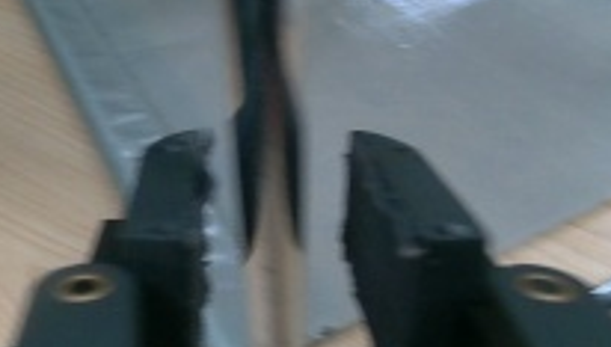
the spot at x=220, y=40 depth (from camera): 29 cm
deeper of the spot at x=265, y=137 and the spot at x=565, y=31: the spot at x=565, y=31
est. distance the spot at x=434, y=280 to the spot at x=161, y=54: 24 cm
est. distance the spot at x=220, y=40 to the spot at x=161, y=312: 23 cm
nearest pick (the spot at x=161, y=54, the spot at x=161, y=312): the spot at x=161, y=312
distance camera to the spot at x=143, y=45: 29 cm
